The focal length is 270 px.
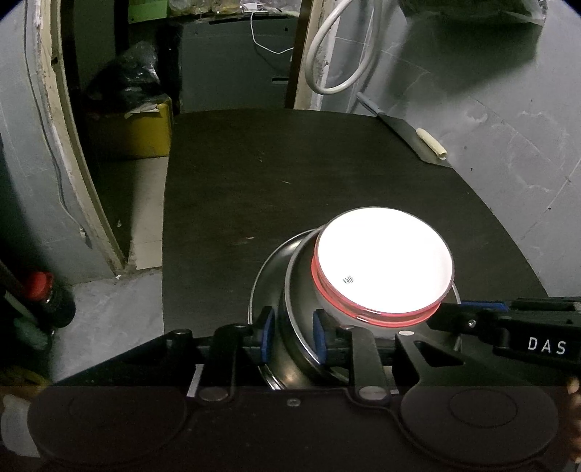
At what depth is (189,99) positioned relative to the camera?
0.933m

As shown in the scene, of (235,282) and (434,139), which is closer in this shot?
(235,282)

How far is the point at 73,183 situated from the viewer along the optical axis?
2.085 feet

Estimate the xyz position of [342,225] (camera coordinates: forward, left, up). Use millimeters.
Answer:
(163, -30, 15)

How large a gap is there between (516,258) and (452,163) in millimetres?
231

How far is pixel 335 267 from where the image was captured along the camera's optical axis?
14.1 cm

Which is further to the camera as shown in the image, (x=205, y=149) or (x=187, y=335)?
(x=205, y=149)

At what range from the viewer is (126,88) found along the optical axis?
1.119 metres

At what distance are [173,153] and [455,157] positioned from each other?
0.498m

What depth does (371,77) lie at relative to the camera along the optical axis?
0.616m

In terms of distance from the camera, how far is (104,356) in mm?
791

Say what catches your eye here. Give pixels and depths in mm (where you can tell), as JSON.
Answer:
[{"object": "white hose", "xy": [310, 59], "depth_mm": 503}, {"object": "yellow box", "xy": [145, 127], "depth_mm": 1333}, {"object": "red-capped bottle", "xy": [47, 294]}, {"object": "cleaver blade", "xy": [414, 140], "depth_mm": 480}, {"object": "pale roll", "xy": [432, 143], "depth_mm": 467}, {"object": "black table", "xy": [291, 182], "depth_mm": 327}]

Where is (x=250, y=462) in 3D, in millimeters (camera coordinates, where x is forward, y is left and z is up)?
(37, 8, -38)

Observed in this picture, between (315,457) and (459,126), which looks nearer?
(315,457)

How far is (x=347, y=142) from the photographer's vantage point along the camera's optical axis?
424 mm

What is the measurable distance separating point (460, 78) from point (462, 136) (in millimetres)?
119

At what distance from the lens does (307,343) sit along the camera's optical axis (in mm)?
139

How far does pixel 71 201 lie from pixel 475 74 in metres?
1.141
